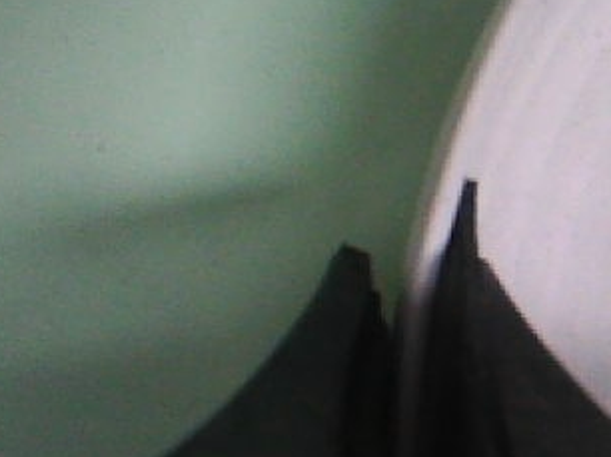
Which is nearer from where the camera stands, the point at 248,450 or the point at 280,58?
the point at 248,450

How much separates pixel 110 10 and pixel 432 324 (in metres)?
0.07

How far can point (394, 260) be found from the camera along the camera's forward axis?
17.1 centimetres

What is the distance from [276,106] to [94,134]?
0.098 feet

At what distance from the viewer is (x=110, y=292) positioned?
0.15m

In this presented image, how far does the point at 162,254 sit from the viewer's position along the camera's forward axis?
5.99 inches

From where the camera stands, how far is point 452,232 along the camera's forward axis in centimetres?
11.9

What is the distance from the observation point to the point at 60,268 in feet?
0.48

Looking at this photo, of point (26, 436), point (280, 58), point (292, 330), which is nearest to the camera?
point (292, 330)

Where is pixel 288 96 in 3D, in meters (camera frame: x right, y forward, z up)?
(-0.003, 0.163, 0.022)

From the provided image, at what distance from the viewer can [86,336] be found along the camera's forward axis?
5.77 inches

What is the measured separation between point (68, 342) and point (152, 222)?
0.80 inches

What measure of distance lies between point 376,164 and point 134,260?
1.76 inches

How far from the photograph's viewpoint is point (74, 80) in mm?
148

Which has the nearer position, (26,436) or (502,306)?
(502,306)

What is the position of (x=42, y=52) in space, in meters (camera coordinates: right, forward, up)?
(-0.038, 0.146, 0.026)

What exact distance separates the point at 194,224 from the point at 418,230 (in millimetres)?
45

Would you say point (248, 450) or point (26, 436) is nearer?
point (248, 450)

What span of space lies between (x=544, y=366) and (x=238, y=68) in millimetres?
84

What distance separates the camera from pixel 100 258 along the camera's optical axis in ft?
0.49

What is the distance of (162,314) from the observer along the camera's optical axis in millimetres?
152

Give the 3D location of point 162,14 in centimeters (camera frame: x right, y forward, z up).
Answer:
(-2.2, 15.5, 3.3)

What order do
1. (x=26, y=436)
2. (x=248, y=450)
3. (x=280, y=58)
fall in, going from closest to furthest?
1. (x=248, y=450)
2. (x=26, y=436)
3. (x=280, y=58)
